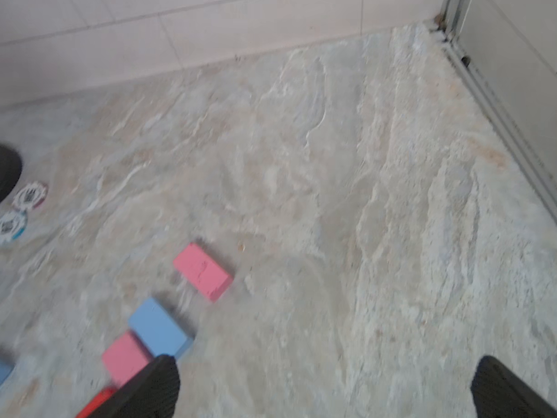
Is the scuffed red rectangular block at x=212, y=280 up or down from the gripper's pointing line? down
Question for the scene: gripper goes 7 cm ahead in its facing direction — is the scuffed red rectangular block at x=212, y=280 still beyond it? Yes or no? yes
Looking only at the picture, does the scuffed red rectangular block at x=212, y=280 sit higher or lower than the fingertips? higher
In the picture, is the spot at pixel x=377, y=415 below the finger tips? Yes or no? yes
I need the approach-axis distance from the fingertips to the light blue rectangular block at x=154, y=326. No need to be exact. 14 cm
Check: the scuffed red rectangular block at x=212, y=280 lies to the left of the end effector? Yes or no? yes
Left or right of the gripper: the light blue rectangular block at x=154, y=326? left
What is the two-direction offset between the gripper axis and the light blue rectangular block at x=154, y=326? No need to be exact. left: 16 cm, down: 15 cm
